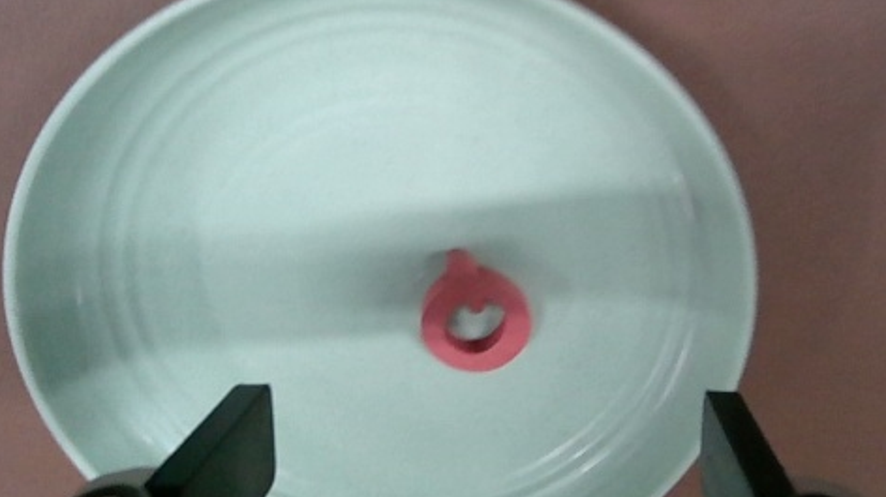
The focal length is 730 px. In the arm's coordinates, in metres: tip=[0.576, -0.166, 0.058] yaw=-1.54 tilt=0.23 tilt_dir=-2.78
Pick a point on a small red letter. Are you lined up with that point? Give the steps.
Small red letter: at (473, 325)
Where the gripper would land: (486, 301)
Error right in the image ≈ -0.004 m
Error up in the image ≈ -0.010 m
Image right, in the arm's axes = (cos(yaw), sin(yaw)) = (cos(-1.54), sin(-1.54)) = (0.031, -1.000)
Image up, in the arm's axes = (-sin(yaw), cos(yaw)) = (1.000, 0.031)
Move = error right * image right + error up * image up = -0.004 * (0.031, -1.000) + (-0.010) * (1.000, 0.031) = (-0.010, 0.004) m
Goal = tip + move = (0.576, -0.166) + (-0.010, 0.004) = (0.566, -0.162) m
Distance to move = sqrt((-0.010)^2 + 0.004^2) = 0.011 m
Lined up (within 0.02 m)? 0.011 < 0.02, so yes
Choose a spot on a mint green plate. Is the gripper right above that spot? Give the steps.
Mint green plate: at (305, 124)
Where the gripper would land: (486, 301)
Error right in the image ≈ -0.048 m
Error up in the image ≈ 0.057 m
Image right, in the arm's axes = (cos(yaw), sin(yaw)) = (cos(-1.54), sin(-1.54)) = (0.031, -1.000)
Image up, in the arm's axes = (-sin(yaw), cos(yaw)) = (1.000, 0.031)
Move = error right * image right + error up * image up = -0.048 * (0.031, -1.000) + 0.057 * (1.000, 0.031) = (0.056, 0.050) m
Goal = tip + move = (0.576, -0.166) + (0.056, 0.050) = (0.632, -0.116) m
Distance to move = sqrt(0.056^2 + 0.050^2) = 0.075 m
Lined up (within 0.02 m)? 0.075 >= 0.02, so no
